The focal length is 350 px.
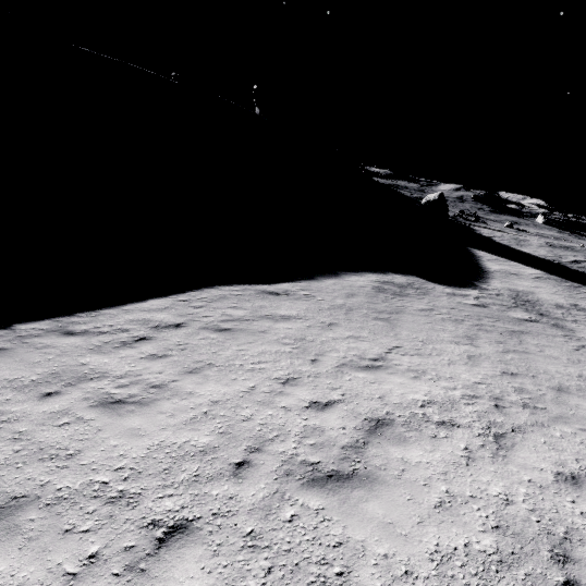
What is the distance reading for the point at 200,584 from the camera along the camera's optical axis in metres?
3.47

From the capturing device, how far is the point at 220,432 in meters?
5.85

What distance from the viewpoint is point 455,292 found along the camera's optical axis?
1940cm

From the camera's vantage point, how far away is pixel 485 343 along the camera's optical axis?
1182 centimetres

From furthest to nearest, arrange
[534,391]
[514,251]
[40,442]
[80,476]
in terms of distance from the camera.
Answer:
[514,251]
[534,391]
[40,442]
[80,476]

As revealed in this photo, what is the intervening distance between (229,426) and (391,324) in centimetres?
784

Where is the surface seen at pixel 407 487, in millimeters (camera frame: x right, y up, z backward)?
(1691, -2899, -5132)

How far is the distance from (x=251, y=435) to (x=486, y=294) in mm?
18824

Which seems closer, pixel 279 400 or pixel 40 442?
pixel 40 442

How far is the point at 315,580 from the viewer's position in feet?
12.0

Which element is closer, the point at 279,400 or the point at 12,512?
the point at 12,512

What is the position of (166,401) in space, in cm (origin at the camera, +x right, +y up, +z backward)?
(-249, -214, -658)

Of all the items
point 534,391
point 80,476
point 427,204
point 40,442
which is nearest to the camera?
point 80,476

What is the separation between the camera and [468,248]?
36.4 meters

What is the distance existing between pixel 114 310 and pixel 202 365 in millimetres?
4271

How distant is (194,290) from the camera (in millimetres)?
13086

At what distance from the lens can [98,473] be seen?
15.5 ft

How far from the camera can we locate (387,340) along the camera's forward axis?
10.9 metres

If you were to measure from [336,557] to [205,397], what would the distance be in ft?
12.6

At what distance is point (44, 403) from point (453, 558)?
22.7 feet

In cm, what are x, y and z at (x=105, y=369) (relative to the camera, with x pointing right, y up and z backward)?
(-420, -173, -746)

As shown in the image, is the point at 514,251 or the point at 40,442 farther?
the point at 514,251

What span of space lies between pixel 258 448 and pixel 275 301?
7767mm
